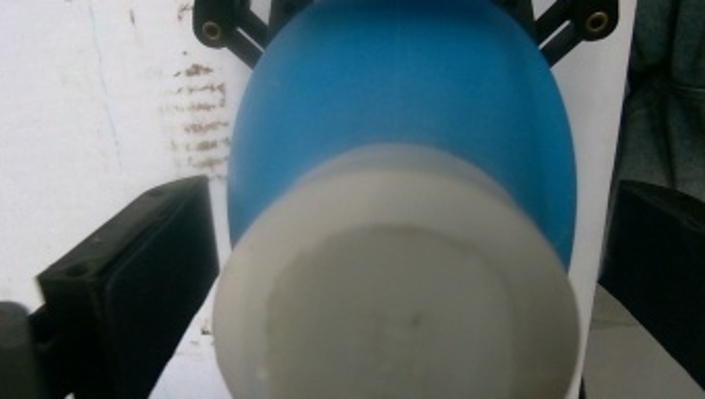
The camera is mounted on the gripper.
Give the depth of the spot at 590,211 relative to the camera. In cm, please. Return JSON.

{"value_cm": 25.8}

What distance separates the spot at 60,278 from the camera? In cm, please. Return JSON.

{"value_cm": 6.7}

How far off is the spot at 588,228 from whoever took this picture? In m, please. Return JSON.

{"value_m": 0.262}

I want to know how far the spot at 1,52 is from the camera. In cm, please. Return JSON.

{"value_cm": 27.8}

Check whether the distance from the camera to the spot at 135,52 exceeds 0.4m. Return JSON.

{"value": false}

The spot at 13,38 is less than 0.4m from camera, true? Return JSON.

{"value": true}

